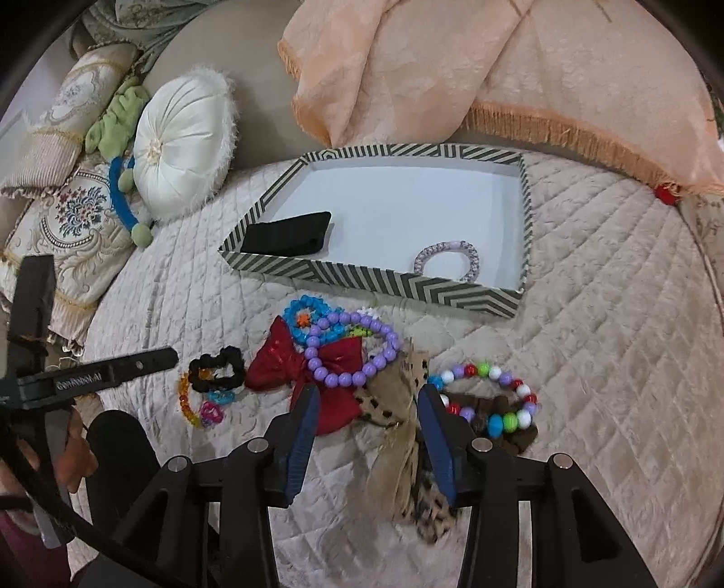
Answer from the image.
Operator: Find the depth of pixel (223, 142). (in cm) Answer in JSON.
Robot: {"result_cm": 42.1}
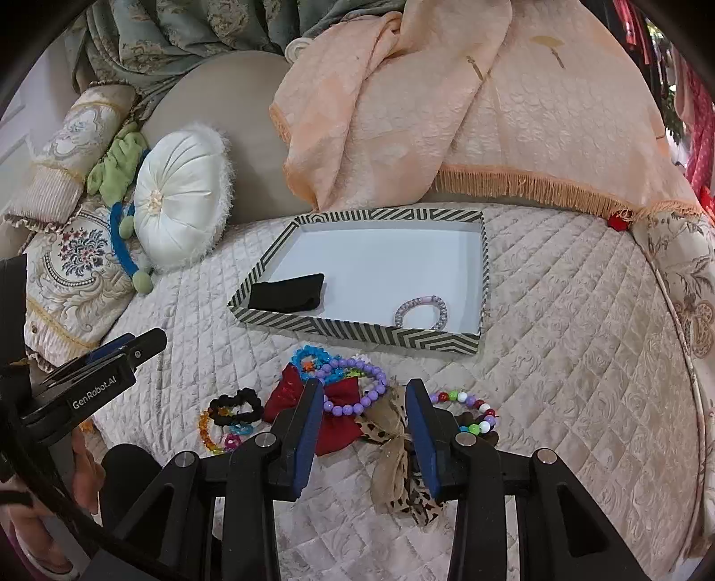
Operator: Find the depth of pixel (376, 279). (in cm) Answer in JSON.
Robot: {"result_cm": 36.6}
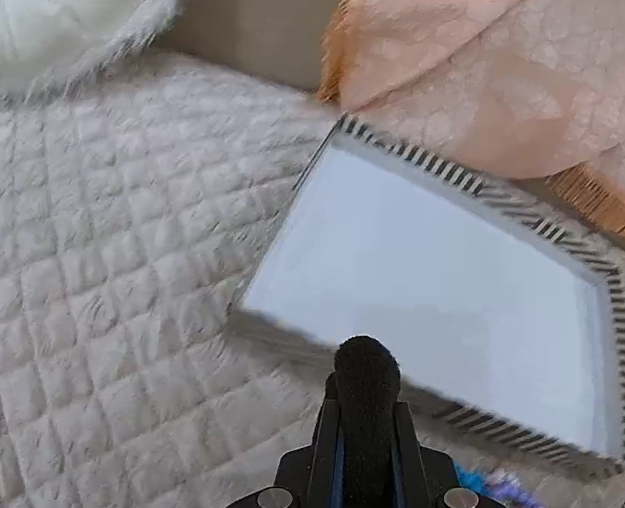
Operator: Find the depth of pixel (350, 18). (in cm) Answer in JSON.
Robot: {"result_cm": 37.2}
